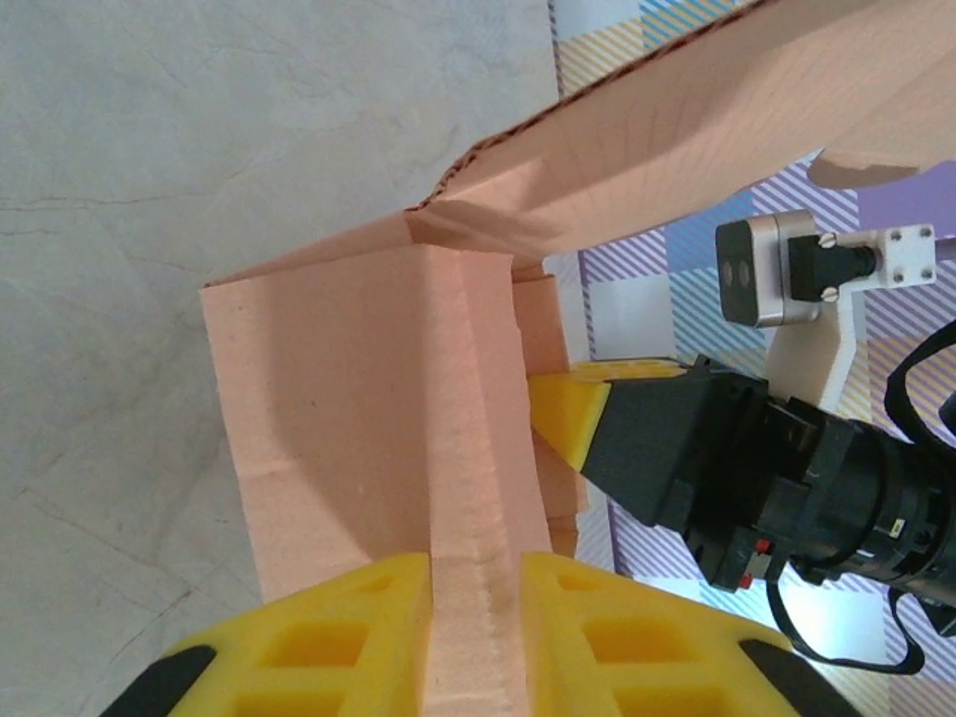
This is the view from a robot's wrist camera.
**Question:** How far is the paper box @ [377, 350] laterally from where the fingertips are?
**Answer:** Left: 0.6 in

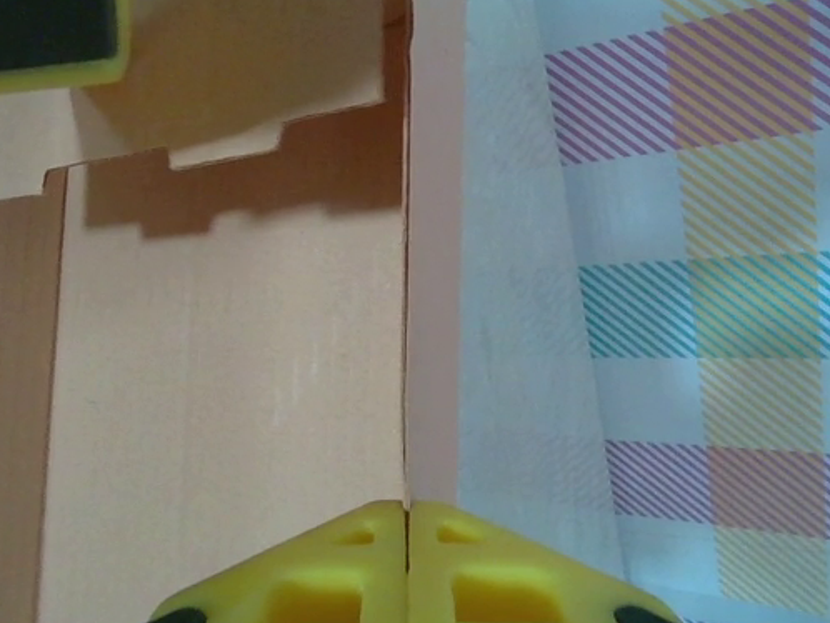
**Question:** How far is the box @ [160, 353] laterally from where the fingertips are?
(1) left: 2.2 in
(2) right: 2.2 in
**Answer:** 1

